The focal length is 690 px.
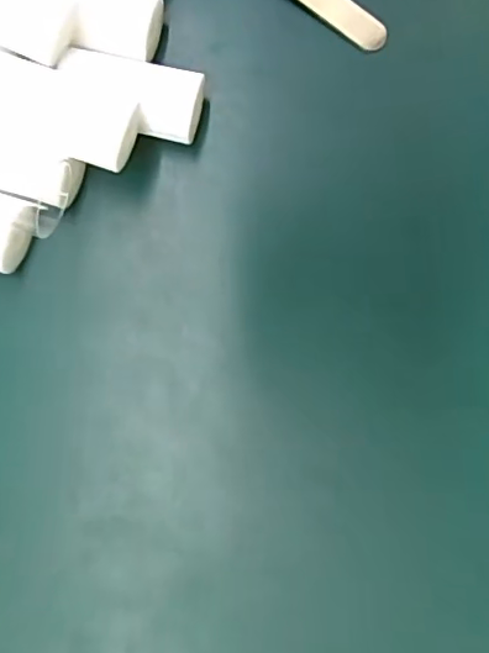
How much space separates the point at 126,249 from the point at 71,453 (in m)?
0.058

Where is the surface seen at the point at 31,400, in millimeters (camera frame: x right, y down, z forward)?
(-59, 19, 198)

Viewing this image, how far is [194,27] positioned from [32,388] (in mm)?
117

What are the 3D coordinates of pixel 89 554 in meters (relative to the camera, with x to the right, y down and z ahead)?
(-0.042, 0.059, 0.199)

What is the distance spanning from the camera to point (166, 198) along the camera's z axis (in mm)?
200

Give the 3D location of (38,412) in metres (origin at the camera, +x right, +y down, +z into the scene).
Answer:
(-0.057, 0.023, 0.198)

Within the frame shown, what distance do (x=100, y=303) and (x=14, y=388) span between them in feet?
0.109

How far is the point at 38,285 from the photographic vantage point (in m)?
0.198

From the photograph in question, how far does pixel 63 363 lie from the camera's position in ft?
0.649

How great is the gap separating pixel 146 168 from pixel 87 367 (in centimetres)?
5.9

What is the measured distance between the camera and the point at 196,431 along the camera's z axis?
0.197m

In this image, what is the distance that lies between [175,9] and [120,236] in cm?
7.5

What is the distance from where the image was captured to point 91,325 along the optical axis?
19.8 centimetres

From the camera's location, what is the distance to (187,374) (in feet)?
0.643

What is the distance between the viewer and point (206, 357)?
0.197 metres

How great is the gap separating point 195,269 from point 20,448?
0.224ft

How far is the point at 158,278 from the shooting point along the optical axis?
200 mm

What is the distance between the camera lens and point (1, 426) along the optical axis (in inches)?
7.79
